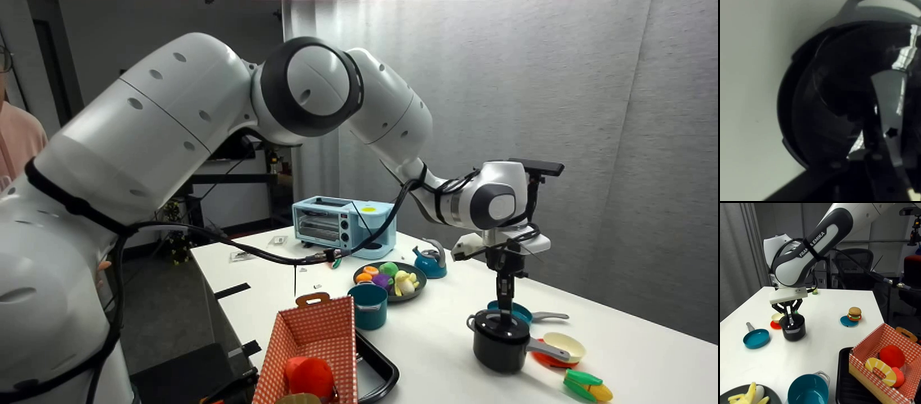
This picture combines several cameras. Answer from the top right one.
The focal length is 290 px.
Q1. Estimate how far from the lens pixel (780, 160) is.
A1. ~31.3 centimetres

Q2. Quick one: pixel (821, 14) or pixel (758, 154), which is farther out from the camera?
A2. pixel (758, 154)

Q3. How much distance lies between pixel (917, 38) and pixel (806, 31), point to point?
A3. ~11.7 centimetres

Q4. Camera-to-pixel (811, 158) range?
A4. ~19.4 centimetres

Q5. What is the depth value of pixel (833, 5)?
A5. ~24.2 centimetres

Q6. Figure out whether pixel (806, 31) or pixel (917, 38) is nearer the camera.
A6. pixel (917, 38)

